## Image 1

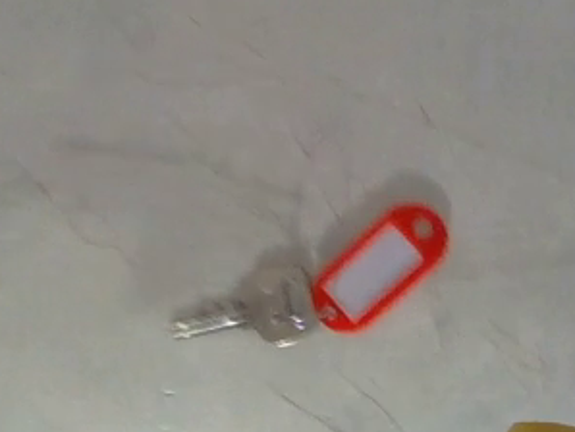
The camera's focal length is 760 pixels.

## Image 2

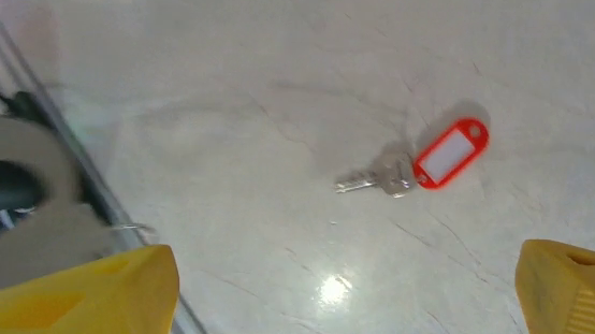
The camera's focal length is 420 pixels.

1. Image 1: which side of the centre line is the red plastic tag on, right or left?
right
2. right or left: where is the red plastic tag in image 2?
right
